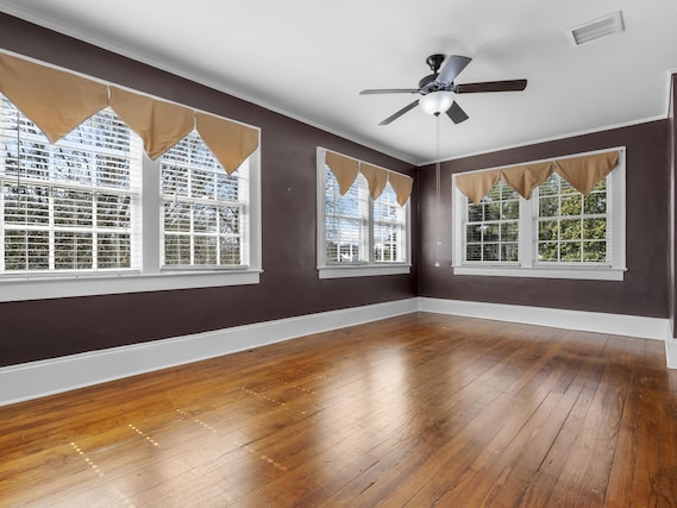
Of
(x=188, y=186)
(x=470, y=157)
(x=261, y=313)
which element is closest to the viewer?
(x=188, y=186)

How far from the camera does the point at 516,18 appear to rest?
8.77 feet

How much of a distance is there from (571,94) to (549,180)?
1.71 metres

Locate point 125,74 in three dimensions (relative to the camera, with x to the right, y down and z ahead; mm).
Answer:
(-1843, -1552, 3051)

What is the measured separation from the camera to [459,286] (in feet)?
20.5

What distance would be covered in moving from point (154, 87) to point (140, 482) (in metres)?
3.13

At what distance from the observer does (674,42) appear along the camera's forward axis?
9.78 feet

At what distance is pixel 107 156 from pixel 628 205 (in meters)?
6.01

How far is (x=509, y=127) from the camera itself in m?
4.93

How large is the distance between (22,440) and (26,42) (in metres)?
2.71

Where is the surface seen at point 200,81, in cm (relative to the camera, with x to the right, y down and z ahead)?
(-138, -173, 355)

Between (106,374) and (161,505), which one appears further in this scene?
(106,374)

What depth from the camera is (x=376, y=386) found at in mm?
2842

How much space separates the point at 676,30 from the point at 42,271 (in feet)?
17.0

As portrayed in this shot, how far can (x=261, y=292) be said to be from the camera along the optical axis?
13.4 ft

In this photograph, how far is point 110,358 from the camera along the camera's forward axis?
2.90m

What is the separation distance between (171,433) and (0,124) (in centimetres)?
243

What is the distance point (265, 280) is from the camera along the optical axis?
4.13 m

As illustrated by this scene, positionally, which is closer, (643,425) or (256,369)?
(643,425)

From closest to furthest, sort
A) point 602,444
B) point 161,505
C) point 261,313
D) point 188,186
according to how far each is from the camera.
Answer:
1. point 161,505
2. point 602,444
3. point 188,186
4. point 261,313

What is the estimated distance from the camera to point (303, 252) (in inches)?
181

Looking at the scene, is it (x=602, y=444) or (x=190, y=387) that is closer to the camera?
(x=602, y=444)

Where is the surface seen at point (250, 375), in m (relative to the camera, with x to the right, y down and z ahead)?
(-0.76, 1.05, 3.06)
